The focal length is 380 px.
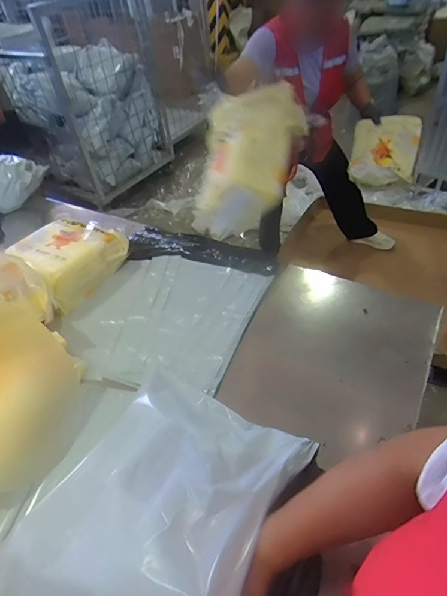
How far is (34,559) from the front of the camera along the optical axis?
0.468 metres

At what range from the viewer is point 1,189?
1.312m

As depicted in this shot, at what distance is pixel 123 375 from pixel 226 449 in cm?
35.2

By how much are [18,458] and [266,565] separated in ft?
1.547

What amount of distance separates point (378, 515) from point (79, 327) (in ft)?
2.347

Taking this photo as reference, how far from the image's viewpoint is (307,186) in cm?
254.8

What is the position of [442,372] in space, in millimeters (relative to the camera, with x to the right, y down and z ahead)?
(964, 326, 1665)

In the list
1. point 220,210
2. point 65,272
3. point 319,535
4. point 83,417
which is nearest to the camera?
point 319,535

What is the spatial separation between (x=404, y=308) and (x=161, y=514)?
0.711 meters

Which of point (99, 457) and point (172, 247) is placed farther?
point (172, 247)

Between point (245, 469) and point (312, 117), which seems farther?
point (312, 117)

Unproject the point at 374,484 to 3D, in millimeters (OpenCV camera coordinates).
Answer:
(160, 197, 399)

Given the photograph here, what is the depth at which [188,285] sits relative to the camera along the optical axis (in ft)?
3.197

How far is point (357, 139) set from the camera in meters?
1.501

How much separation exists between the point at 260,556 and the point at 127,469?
7.98 inches

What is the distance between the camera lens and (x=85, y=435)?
70.5 centimetres

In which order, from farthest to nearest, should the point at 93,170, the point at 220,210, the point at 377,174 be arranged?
the point at 93,170 > the point at 377,174 > the point at 220,210

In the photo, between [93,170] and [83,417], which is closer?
[83,417]

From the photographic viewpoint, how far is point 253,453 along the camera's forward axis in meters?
0.537

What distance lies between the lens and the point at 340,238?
2.315 m

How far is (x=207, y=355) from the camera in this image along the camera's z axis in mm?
818

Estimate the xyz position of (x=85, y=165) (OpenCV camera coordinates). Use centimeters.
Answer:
(-95.7, -92.0, 263.3)

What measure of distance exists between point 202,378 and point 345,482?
398mm
